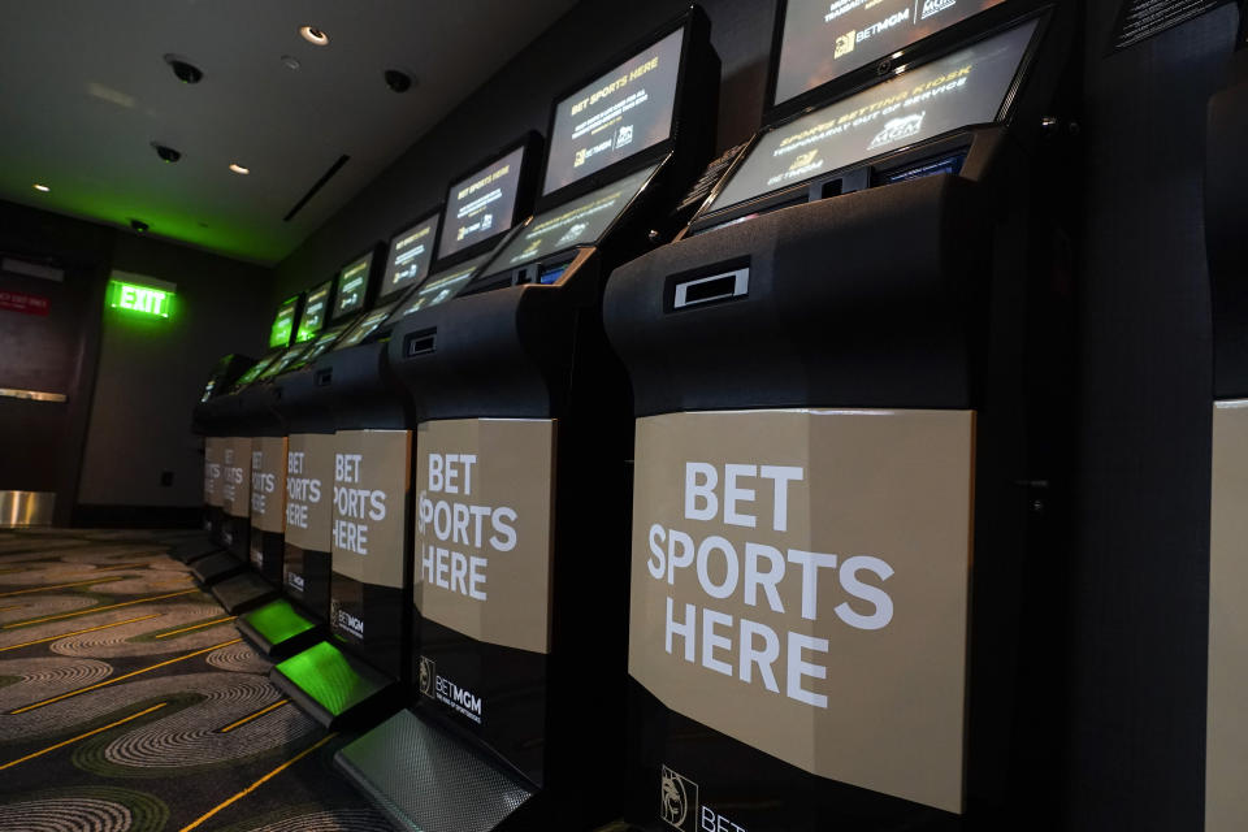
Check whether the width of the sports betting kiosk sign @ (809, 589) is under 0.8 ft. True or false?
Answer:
false
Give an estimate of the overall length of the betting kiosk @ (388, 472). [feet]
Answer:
5
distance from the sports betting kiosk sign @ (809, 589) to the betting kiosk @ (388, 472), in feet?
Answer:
4
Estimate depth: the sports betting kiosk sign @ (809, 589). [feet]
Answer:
4
